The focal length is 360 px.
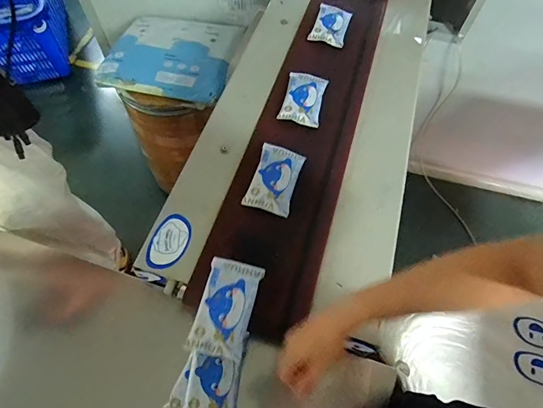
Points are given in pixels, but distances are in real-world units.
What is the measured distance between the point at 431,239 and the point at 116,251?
1228mm

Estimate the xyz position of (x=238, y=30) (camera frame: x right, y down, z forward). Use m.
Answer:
(-0.112, -0.595, 1.229)

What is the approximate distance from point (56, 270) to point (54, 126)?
1382 mm

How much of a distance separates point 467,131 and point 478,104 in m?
0.167

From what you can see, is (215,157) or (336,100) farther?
(336,100)

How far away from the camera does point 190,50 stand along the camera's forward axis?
46.24 inches

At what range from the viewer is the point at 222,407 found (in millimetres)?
546

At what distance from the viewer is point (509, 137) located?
1497mm

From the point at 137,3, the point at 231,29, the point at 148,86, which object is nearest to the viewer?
the point at 148,86

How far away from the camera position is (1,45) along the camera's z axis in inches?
69.92

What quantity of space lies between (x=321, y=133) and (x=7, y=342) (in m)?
0.794

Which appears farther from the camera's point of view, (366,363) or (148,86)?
(148,86)

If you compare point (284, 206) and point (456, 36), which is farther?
point (456, 36)

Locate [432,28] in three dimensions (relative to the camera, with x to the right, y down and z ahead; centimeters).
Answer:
(50.8, -55.0, 112.4)

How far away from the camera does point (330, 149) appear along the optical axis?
74.1cm

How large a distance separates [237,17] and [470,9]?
751mm

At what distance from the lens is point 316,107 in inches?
29.76

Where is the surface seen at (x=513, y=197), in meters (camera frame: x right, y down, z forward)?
(1.161, -0.029, 1.713)

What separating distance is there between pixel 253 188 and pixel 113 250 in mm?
777

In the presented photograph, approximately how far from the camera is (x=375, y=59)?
872mm

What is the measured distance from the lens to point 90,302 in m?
1.003

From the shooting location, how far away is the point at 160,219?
642 mm

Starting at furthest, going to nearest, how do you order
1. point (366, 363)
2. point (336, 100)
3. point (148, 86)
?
1. point (148, 86)
2. point (336, 100)
3. point (366, 363)
